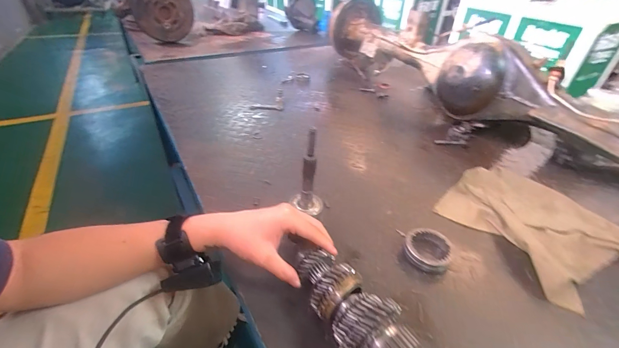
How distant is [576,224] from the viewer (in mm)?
497

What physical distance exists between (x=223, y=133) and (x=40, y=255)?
1.475ft

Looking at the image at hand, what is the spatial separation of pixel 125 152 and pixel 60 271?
76.43 inches

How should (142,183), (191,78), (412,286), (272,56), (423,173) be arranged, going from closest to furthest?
1. (412,286)
2. (423,173)
3. (191,78)
4. (272,56)
5. (142,183)

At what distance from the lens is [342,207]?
0.523 m

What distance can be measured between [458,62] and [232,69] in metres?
0.793

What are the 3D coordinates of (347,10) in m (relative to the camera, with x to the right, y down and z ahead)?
(0.154, -0.659, 1.161)

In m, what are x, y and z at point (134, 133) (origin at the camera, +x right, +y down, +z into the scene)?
(-1.239, -0.286, 2.043)

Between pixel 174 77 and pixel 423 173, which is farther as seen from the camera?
pixel 174 77

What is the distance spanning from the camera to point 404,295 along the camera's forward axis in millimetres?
395

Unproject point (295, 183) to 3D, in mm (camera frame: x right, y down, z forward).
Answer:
(-28, 18, 573)

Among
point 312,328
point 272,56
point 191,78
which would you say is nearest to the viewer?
point 312,328

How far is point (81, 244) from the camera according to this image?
0.343 metres

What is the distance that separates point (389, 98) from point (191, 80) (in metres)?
0.681

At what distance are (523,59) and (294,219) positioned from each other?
66.0 cm

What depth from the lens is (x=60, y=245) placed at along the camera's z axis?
1.114 ft

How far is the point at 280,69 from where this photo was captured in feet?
3.834

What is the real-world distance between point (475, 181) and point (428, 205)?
12.9 cm

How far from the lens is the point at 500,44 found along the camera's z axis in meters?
0.656

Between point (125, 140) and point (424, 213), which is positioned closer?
point (424, 213)

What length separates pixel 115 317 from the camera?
367 millimetres

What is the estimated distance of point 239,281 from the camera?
15.28 inches

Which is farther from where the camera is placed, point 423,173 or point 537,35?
point 537,35
